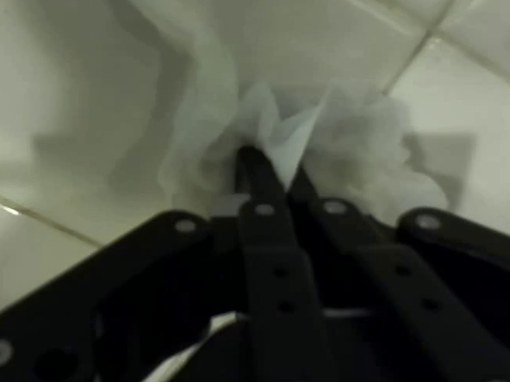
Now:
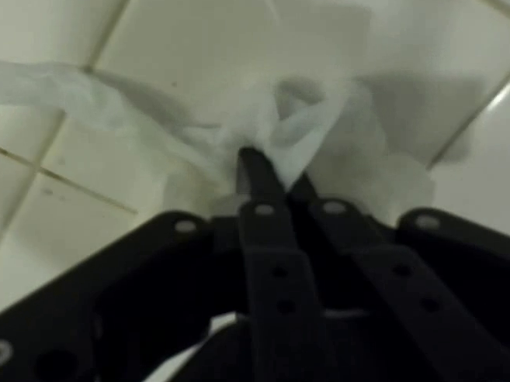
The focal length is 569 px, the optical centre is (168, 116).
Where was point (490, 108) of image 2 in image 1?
out of view
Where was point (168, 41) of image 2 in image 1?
out of view
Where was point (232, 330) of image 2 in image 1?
on the gripper
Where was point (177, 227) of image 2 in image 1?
on the gripper
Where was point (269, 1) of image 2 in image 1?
out of view
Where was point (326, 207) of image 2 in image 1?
on the gripper
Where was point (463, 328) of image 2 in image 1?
on the gripper
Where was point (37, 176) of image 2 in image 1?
out of view
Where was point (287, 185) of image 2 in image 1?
on the gripper
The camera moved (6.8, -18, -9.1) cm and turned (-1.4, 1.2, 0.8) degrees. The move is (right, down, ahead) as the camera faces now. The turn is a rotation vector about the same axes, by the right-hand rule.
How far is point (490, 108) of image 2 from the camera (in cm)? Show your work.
In image 1: out of view, so can't triangulate
Depth ≈ 17.4 cm
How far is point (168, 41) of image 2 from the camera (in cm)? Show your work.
In image 1: out of view, so can't triangulate
Depth ≈ 16.5 cm
